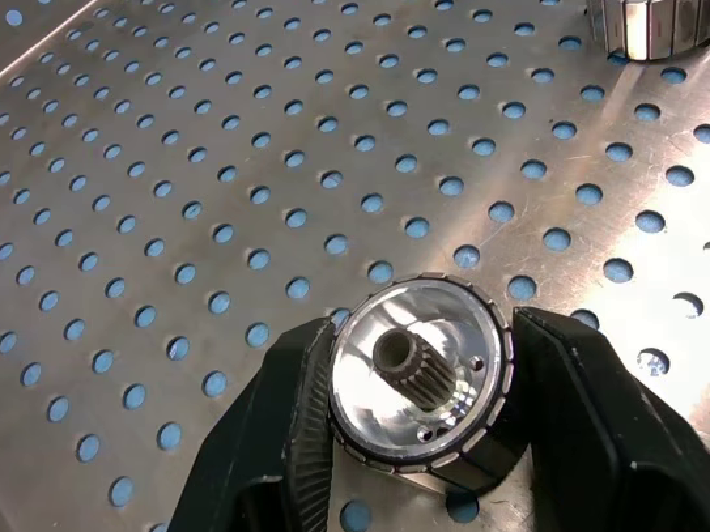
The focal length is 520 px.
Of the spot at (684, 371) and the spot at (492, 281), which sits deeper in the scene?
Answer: spot at (492, 281)
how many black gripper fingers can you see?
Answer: two fingers
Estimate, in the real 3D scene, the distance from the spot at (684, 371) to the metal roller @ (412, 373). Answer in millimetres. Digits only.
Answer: 58
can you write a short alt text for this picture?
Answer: a black gripper closes around a round metal part with a splined center on a perforated metal surface.
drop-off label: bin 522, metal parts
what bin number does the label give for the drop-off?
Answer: the label says bin 522.
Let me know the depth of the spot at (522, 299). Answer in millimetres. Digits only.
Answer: 118
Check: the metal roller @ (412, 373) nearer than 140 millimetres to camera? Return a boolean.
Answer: True
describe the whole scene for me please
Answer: two black gripper fingers are on either side of a cylindrical metal part with a ribbed hollow shaft in its middle. it's on a shiny metal sheet full of round holes, and another metal part with a segmented side is partly visible at the top right.
